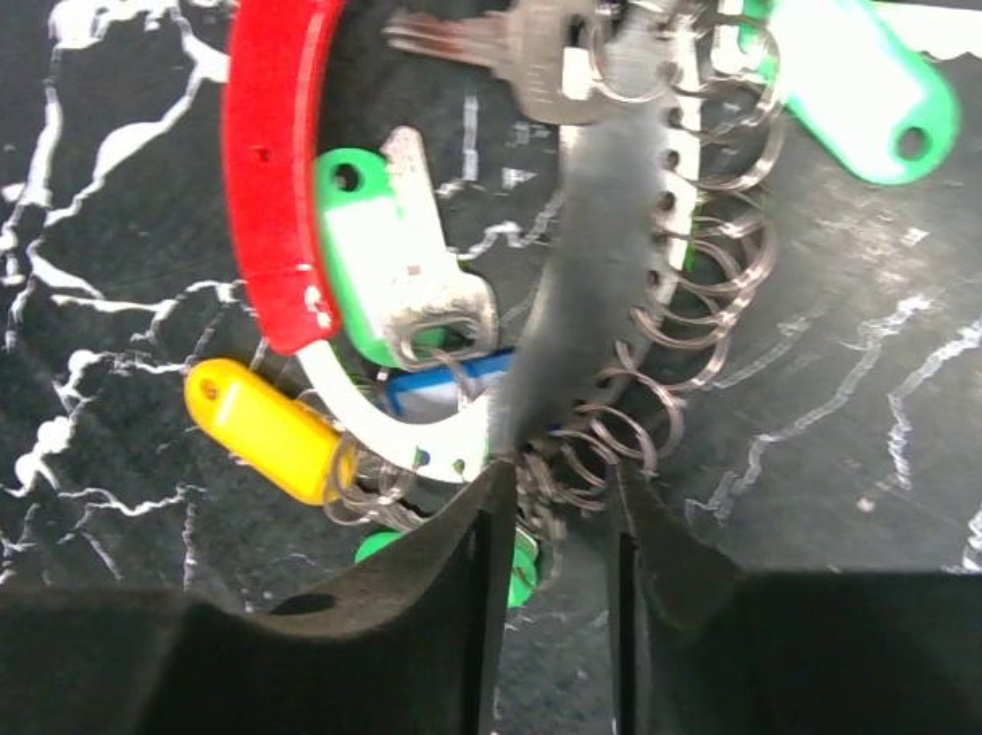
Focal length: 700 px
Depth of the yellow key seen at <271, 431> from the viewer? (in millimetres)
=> about 172 millimetres
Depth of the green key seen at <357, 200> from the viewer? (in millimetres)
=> about 151 millimetres
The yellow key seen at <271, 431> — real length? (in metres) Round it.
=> about 0.04 metres
